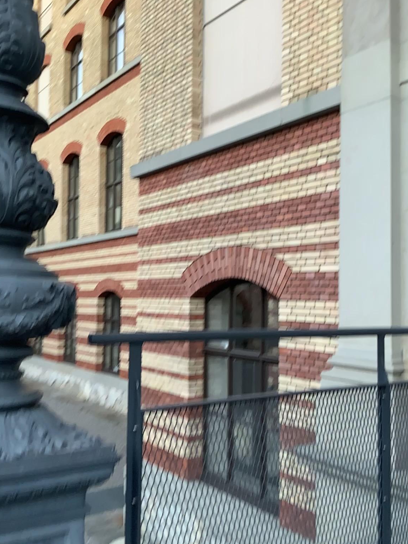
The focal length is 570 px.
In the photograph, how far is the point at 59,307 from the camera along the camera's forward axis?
1.35 meters

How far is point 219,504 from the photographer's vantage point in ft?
5.66

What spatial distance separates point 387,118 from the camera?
468cm

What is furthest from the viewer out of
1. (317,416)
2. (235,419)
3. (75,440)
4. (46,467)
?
(317,416)

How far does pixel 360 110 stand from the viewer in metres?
4.80

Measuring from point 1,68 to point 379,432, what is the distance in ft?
5.86

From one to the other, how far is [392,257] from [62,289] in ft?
12.2

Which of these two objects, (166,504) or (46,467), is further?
(166,504)

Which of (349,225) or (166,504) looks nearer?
(166,504)

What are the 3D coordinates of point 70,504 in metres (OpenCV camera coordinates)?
(-0.30, 0.52, 1.27)

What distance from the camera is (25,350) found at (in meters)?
1.32

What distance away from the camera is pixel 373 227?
467 cm

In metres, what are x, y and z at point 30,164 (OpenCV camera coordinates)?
(-0.41, -0.25, 1.33)

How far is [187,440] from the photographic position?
5.45 ft

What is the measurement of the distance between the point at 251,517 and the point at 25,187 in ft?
4.02

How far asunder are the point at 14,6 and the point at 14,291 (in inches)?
27.1

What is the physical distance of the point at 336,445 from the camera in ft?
6.68

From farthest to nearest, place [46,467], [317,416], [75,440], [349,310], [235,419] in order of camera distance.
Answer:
[349,310] → [317,416] → [235,419] → [75,440] → [46,467]

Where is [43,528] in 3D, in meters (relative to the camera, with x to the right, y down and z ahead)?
(-0.35, 0.56, 1.24)

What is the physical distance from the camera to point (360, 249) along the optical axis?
187 inches

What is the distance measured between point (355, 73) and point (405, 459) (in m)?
3.59

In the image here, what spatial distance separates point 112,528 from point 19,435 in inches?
20.9

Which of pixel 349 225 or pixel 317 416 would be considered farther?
pixel 349 225
